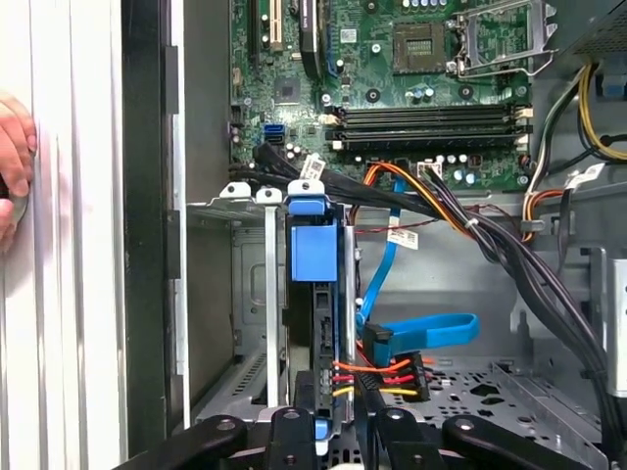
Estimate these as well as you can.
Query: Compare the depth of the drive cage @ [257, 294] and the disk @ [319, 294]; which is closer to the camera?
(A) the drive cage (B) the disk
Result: (B) the disk
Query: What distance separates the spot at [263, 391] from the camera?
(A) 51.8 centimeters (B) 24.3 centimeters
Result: (B) 24.3 centimeters
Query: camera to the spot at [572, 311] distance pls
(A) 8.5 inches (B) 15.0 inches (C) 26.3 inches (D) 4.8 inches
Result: (A) 8.5 inches
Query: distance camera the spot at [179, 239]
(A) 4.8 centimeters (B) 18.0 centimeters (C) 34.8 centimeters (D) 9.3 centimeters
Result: (B) 18.0 centimeters
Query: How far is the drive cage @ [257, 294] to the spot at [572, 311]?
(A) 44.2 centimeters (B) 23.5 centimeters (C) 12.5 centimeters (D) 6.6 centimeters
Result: (B) 23.5 centimeters
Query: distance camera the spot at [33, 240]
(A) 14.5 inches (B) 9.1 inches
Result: (A) 14.5 inches
